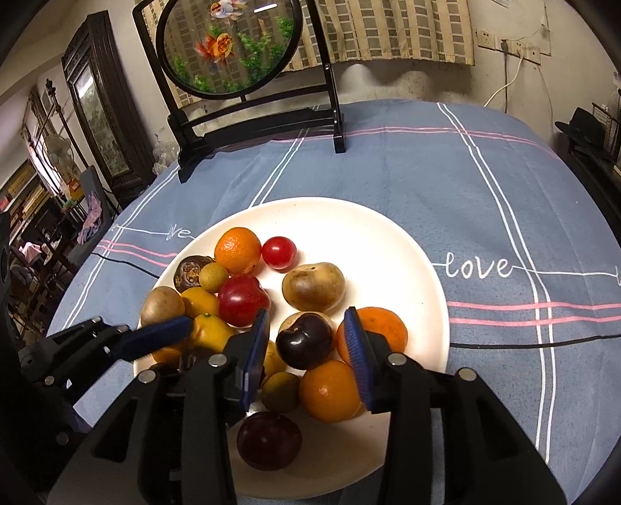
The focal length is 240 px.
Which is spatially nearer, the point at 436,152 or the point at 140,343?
the point at 140,343

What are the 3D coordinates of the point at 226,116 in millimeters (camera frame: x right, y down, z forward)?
(-444, -719, 1077)

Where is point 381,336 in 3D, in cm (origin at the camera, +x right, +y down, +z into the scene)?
(3.0, 3.6, 9.7)

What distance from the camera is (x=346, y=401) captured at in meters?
0.11

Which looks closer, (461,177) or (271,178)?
(461,177)

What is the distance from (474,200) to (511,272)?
0.10 metres

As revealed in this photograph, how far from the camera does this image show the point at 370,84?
818 millimetres

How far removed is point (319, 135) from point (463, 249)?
361mm

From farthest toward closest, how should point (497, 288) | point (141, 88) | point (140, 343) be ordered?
point (141, 88) > point (497, 288) > point (140, 343)

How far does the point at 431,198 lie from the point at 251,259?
0.20 metres

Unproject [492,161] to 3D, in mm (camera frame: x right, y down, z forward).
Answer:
(260, -129, 254)

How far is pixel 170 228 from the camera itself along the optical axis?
12.82 inches

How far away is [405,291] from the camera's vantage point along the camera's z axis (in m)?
0.17

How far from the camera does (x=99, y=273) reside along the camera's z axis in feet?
1.01

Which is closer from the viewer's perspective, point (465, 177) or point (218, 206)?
point (465, 177)

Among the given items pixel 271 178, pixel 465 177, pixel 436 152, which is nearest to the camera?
pixel 465 177

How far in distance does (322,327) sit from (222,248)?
12.0 centimetres

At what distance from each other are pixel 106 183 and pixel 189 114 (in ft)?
3.48

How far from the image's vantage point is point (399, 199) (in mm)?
257

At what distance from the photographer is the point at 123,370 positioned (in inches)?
7.17

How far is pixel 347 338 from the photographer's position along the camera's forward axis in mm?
111

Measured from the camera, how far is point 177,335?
129mm

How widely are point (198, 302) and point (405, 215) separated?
8.39 inches
